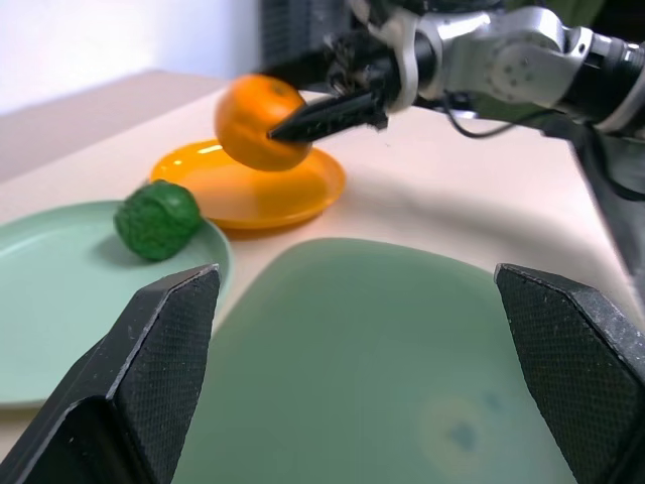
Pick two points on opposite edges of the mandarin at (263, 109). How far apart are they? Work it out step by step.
Real span ≈ 7.0 cm
Edge pixels: (263, 76), (263, 170)
Span in the image = 170 − 76 = 94 px
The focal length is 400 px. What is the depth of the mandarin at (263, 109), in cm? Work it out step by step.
Distance = focal length × real span ÷ span in the image = 400 × 7.0 ÷ 94 = 29.8 cm
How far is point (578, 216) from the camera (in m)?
0.41
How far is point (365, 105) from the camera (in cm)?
28.1
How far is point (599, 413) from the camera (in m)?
0.06
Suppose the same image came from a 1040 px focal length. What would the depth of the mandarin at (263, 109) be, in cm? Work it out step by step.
Distance = focal length × real span ÷ span in the image = 1040 × 7.0 ÷ 94 = 77.4 cm
